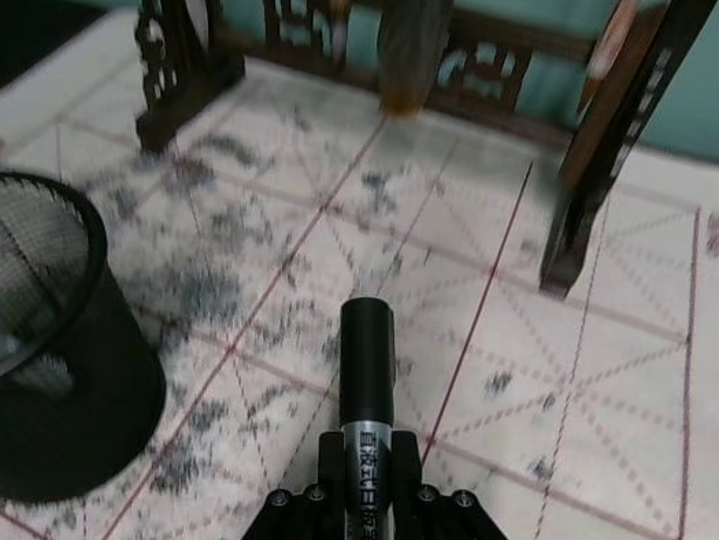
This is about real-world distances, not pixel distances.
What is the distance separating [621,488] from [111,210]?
266 millimetres

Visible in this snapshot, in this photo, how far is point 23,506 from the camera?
0.191m

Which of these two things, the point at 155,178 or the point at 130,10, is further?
the point at 130,10

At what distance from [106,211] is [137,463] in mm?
136

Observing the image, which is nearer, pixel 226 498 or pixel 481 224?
pixel 226 498

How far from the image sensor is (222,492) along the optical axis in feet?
0.653

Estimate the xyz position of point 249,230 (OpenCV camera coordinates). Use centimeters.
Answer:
(-5.6, -2.0, 27.3)

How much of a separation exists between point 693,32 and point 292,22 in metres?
0.188

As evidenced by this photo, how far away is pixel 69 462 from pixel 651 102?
26.3 centimetres

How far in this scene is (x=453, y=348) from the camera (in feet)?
0.784

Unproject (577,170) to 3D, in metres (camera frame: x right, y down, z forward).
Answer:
(0.110, -0.050, 0.274)

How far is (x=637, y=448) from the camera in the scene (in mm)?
215

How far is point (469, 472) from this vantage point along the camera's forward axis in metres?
0.208

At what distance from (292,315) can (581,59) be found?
0.571 ft

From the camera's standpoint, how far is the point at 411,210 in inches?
11.25

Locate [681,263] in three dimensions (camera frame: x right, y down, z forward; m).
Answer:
(0.161, -0.003, 0.272)

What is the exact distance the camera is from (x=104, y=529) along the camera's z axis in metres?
0.189

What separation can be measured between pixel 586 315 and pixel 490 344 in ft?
0.163

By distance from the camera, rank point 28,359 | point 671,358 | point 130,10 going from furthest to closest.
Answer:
point 130,10 → point 671,358 → point 28,359

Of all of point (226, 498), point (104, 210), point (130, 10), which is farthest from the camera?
point (130, 10)

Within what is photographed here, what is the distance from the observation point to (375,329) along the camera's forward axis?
172 mm

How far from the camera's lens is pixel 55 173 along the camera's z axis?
0.957ft

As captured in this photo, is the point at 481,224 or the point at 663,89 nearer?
the point at 663,89
